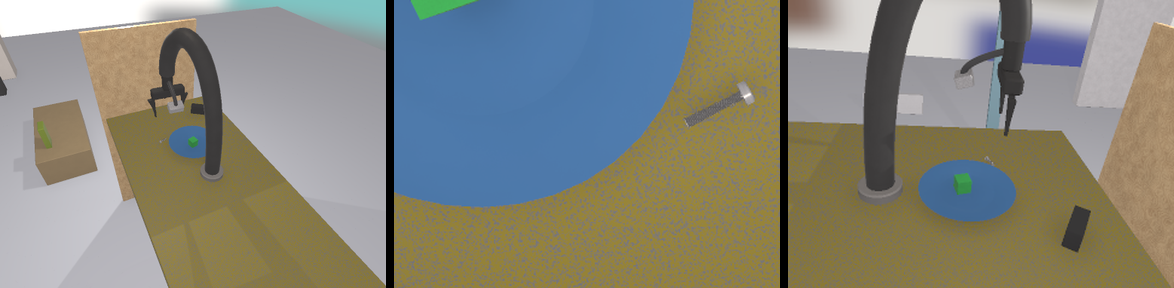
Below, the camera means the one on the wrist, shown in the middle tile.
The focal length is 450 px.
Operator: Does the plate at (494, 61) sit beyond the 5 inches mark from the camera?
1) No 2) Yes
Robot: 2
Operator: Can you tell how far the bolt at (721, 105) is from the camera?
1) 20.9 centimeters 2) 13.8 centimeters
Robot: 1
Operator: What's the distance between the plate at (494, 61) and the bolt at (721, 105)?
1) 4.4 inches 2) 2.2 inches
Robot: 1
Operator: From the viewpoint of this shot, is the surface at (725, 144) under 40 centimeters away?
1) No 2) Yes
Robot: 2
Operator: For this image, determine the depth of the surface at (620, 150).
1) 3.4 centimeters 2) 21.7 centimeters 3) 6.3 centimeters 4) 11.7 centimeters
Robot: 2
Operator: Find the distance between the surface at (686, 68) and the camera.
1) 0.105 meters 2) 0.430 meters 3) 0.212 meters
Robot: 3
